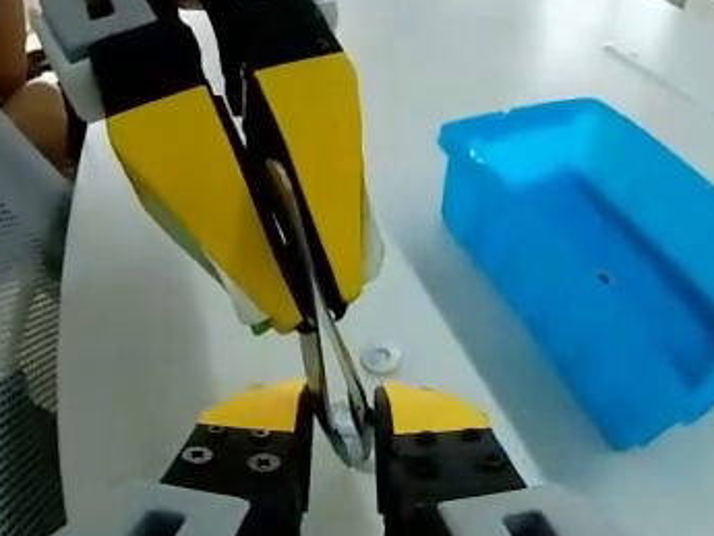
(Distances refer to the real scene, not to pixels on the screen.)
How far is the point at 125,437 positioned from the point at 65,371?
0.151 ft

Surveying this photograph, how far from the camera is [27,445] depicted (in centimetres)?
14.5

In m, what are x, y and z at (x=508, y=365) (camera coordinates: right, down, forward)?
(0.062, 0.042, 0.172)

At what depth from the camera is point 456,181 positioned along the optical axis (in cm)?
19.9

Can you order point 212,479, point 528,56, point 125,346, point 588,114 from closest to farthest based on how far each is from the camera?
point 212,479 → point 125,346 → point 588,114 → point 528,56

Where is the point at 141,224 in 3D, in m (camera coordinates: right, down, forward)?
(-0.120, -0.021, 0.224)

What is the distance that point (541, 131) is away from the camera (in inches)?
8.63

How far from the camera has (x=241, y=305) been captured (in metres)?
0.076

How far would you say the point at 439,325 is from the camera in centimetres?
18.6

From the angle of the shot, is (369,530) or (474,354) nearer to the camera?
(369,530)

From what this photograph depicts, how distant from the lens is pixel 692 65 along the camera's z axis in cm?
42.7

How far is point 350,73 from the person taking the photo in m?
0.081

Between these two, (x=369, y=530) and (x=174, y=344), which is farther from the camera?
(x=174, y=344)

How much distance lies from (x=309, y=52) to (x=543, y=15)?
1.937ft

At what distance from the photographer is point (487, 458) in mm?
78

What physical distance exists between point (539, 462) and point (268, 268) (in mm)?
131

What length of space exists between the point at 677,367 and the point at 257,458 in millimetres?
186

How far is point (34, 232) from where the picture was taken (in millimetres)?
216

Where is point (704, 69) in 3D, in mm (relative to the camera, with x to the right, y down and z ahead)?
(497, -248, 424)

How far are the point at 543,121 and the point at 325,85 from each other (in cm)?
18.0

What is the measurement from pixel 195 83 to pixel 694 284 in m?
0.245

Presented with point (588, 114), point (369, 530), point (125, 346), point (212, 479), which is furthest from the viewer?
point (588, 114)

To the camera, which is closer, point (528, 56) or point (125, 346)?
point (125, 346)
